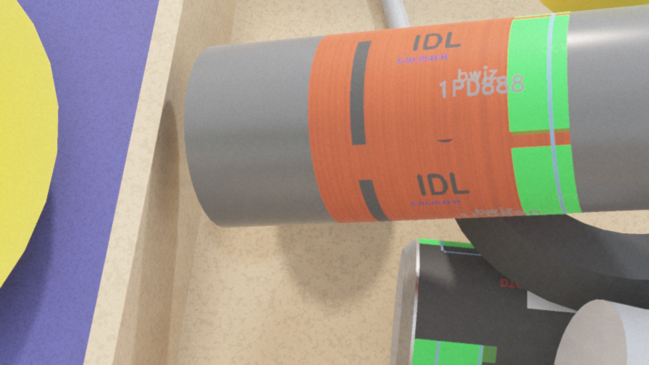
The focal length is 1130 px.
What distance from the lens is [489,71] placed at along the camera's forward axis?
319 mm

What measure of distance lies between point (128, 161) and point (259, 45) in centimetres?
5.4

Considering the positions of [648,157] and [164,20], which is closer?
[648,157]

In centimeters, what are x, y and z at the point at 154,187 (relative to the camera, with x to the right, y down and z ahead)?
(-5.3, 0.1, 35.6)

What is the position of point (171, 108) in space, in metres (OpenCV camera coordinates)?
(-0.050, -0.024, 0.373)

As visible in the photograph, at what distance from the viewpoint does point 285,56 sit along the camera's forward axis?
34.5 centimetres

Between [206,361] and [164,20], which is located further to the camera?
[206,361]

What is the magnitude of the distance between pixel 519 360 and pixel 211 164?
0.124 m

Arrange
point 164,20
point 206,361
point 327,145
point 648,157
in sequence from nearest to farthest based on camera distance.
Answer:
point 648,157 < point 327,145 < point 164,20 < point 206,361

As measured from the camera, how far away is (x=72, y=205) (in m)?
0.474

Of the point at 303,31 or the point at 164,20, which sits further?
the point at 303,31

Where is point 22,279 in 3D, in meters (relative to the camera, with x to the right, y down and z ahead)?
(-0.122, 0.039, 0.458)

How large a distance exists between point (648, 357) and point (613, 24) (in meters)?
0.094

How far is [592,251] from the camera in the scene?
1.189 feet

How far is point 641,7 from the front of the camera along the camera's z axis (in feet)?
1.058

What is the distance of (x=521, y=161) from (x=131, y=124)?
0.740ft

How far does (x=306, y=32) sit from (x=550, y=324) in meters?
0.197

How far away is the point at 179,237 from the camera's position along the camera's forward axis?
0.419m

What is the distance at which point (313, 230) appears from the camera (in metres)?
0.468

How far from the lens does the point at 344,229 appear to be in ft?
1.536

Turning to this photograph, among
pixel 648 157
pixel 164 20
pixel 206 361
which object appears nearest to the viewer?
pixel 648 157

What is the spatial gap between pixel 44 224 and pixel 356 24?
16.5 centimetres

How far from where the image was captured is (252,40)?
0.513 metres
